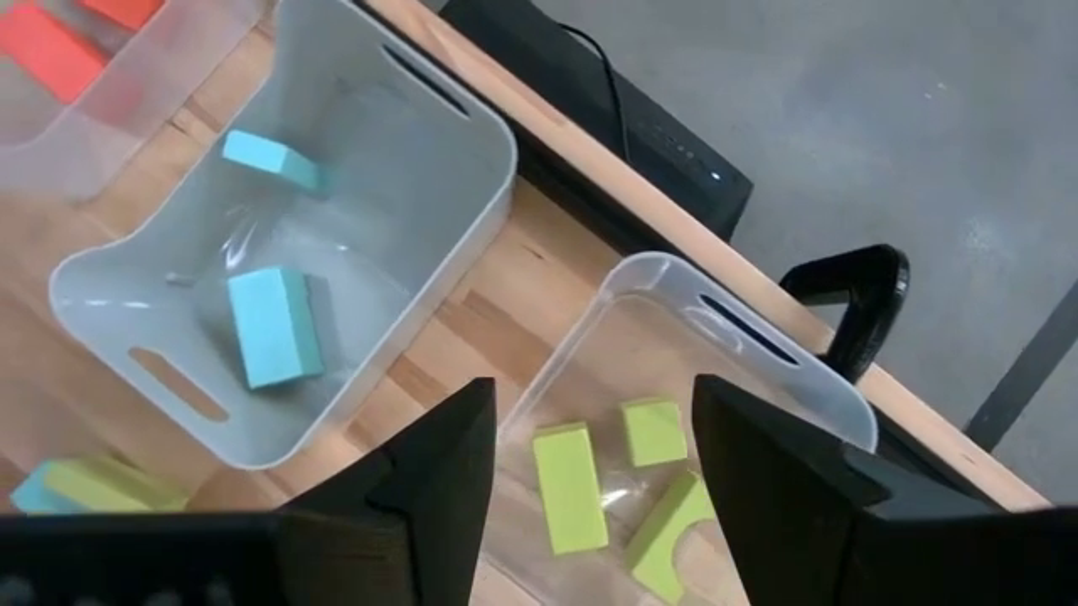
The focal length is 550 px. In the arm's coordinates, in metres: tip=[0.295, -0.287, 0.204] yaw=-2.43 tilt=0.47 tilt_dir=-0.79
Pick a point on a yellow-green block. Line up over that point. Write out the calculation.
Yellow-green block: pixel (560, 445)
Where the gripper would land: (580, 376)
Gap right in the picture ~ -0.012 m
Gap up in the picture ~ -0.035 m
Picture right, in the arm's axes = (cos(yaw), sin(yaw)) = (cos(-2.43), sin(-2.43)) = (-0.757, -0.653)
Picture up, in the arm's axes = (-sin(yaw), cos(yaw)) = (0.653, -0.757)
Move = gap right * picture right + gap up * picture up = -0.012 * (-0.757, -0.653) + (-0.035) * (0.653, -0.757) = (-0.014, 0.034) m
New position = tip + move = (0.295, -0.287) + (-0.014, 0.034) = (0.281, -0.253) m
Distance to move = sqrt((-0.014)**2 + 0.034**2) = 0.037 m
Lined up before the move (within 0.02 m)? 0.037 >= 0.02, so no
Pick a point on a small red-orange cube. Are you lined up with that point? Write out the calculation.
Small red-orange cube: pixel (46, 47)
Where the gripper would land: (580, 376)
Gap right in the picture ~ -0.297 m
Gap up in the picture ~ 0.182 m
Picture right, in the arm's axes = (cos(yaw), sin(yaw)) = (cos(-2.43), sin(-2.43)) = (-0.757, -0.653)
Picture up, in the arm's axes = (-sin(yaw), cos(yaw)) = (0.653, -0.757)
Move = gap right * picture right + gap up * picture up = -0.297 * (-0.757, -0.653) + 0.182 * (0.653, -0.757) = (0.344, 0.056) m
New position = tip + move = (0.295, -0.287) + (0.344, 0.056) = (0.639, -0.231) m
Distance to move = sqrt(0.344**2 + 0.056**2) = 0.349 m
Lined up (within 0.02 m)? 0.349 >= 0.02, so no
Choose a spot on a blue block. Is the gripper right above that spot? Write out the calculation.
Blue block: pixel (266, 292)
Where the gripper would land: (580, 376)
Gap right in the picture ~ -0.168 m
Gap up in the picture ~ 0.046 m
Picture right, in the arm's axes = (cos(yaw), sin(yaw)) = (cos(-2.43), sin(-2.43)) = (-0.757, -0.653)
Picture up, in the arm's axes = (-sin(yaw), cos(yaw)) = (0.653, -0.757)
Move = gap right * picture right + gap up * picture up = -0.168 * (-0.757, -0.653) + 0.046 * (0.653, -0.757) = (0.157, 0.075) m
New position = tip + move = (0.295, -0.287) + (0.157, 0.075) = (0.452, -0.212) m
Distance to move = sqrt(0.157**2 + 0.075**2) = 0.174 m
Lined up (within 0.02 m)? 0.174 >= 0.02, so no
